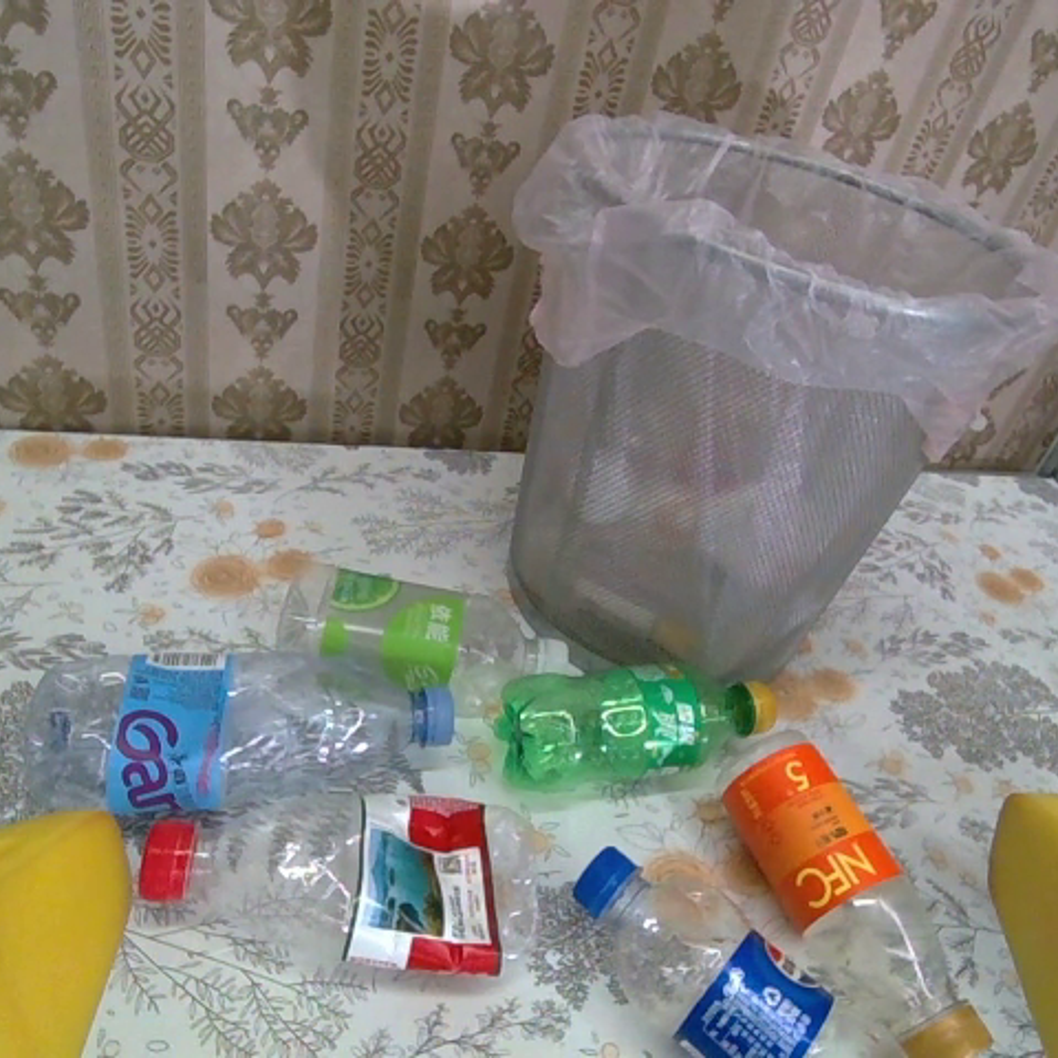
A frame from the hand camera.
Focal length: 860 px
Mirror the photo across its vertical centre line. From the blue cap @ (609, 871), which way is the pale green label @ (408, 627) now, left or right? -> right
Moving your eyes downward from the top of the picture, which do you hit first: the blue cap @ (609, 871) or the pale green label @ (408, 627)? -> the pale green label
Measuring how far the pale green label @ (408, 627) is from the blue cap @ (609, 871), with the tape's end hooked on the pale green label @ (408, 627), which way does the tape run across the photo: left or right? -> right
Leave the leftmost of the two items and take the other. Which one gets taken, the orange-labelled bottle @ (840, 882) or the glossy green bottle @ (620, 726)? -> the orange-labelled bottle
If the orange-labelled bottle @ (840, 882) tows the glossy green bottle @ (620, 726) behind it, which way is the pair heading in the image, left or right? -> right
